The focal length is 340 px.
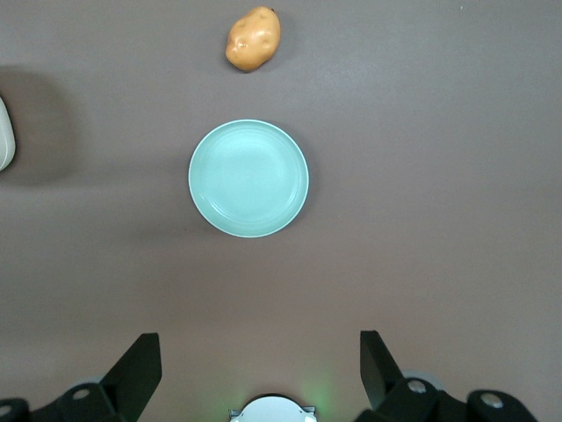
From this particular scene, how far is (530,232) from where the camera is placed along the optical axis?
62.1 cm

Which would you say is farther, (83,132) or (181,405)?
(181,405)

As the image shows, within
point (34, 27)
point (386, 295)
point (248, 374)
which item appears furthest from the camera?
point (248, 374)

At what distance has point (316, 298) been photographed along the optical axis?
0.650 meters

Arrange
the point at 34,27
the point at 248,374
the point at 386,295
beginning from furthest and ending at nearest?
1. the point at 248,374
2. the point at 386,295
3. the point at 34,27

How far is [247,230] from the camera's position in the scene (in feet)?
1.937

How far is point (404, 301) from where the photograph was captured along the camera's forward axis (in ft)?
2.152

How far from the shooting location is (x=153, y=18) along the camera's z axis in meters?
0.509

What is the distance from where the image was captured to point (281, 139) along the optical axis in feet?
1.803

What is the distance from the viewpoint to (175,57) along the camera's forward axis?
524mm

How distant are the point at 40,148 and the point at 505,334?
0.937 metres

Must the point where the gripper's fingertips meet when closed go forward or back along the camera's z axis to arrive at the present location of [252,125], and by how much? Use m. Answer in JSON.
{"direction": "forward", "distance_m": 0.390}

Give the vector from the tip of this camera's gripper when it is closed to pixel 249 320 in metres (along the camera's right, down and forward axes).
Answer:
(-0.059, 0.159, 0.506)

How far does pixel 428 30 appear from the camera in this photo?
52.0 centimetres

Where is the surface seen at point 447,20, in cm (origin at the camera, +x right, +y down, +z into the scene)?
(25.1, -29.5, 51.7)

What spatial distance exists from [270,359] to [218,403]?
0.159m

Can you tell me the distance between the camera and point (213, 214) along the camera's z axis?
58.2 cm

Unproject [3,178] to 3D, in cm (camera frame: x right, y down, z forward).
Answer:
(-47.9, -5.6, 57.1)

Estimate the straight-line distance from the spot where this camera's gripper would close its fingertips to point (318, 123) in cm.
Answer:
45.3

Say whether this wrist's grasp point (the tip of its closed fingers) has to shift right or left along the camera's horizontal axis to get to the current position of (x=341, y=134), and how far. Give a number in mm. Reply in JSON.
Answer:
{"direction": "right", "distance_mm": 103}

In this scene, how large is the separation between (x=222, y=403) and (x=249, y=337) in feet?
0.591

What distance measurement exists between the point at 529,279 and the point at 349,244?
36.2 centimetres

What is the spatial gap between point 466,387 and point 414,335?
18.6 centimetres

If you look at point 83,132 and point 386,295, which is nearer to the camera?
point 83,132

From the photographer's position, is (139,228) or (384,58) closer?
(384,58)

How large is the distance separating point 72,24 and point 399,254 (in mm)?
657

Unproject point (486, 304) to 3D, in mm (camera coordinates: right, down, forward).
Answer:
(399, 184, 663)
